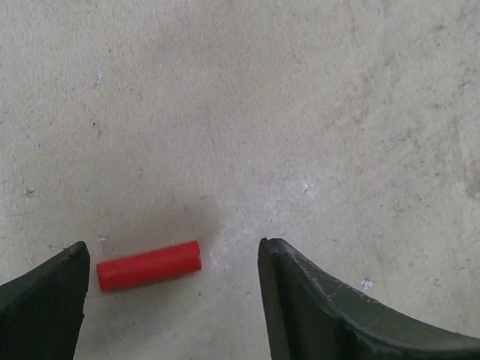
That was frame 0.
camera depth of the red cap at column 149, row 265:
167 mm.
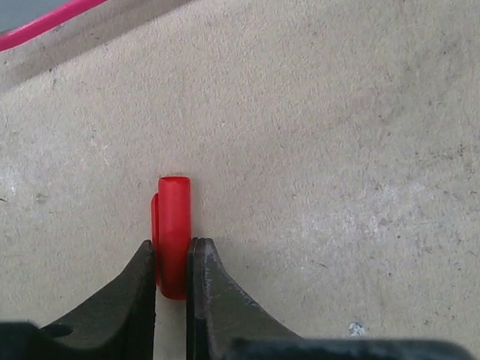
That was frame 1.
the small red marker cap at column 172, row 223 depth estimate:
141 mm.
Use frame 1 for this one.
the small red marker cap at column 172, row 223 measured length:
42 mm.
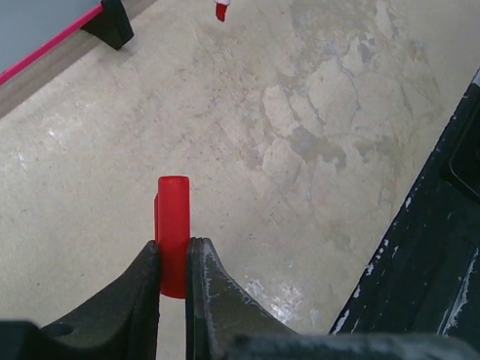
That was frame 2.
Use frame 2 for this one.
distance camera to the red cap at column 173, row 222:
141 mm.
